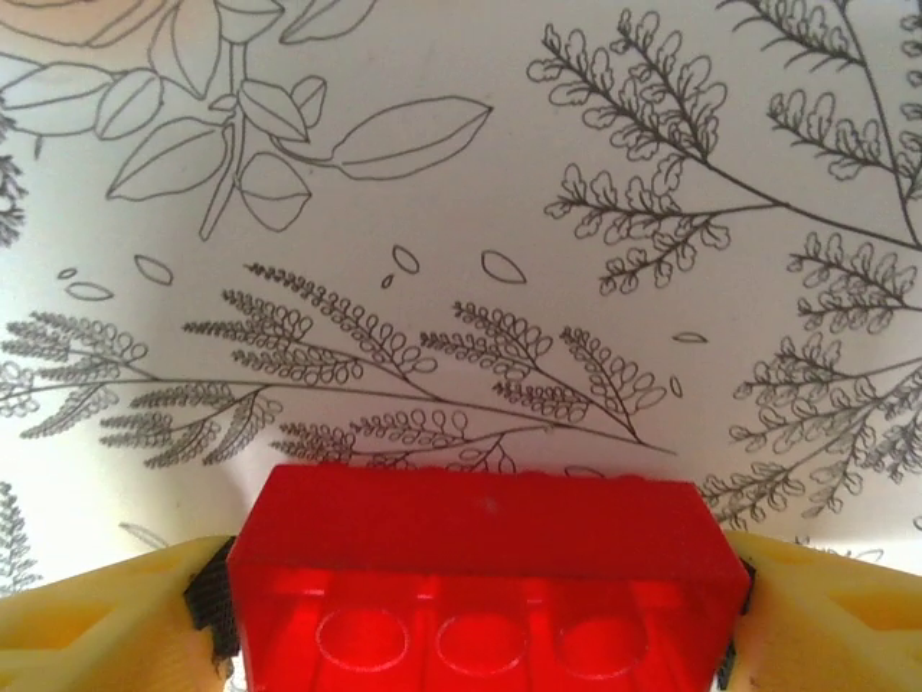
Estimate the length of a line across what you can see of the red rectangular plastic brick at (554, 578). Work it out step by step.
Real span ~ 6.6 cm
Edge pixels: (231, 578), (746, 578)
Apparent span = 746 - 231 = 515 px
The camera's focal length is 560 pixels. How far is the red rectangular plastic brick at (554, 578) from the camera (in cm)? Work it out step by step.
Depth = focal length * real span / apparent span = 560 * 6.6 / 515 = 7.2 cm
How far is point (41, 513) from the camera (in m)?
0.093
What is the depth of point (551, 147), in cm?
7.0
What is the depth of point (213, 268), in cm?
7.6
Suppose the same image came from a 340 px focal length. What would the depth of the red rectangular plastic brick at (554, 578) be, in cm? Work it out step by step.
Depth = focal length * real span / apparent span = 340 * 6.6 / 515 = 4.4 cm
